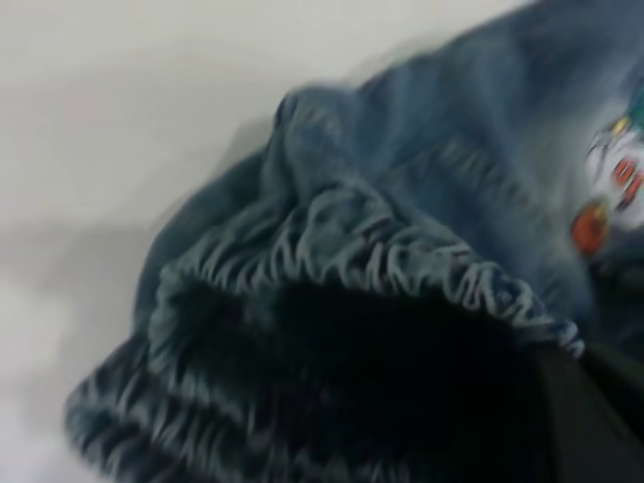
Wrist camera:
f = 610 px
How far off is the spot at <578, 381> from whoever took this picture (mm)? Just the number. 106
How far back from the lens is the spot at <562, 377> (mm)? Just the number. 108
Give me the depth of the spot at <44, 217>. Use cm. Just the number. 26.8
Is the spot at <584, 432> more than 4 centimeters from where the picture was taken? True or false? true
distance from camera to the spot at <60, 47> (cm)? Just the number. 28.3
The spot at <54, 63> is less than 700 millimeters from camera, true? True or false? true
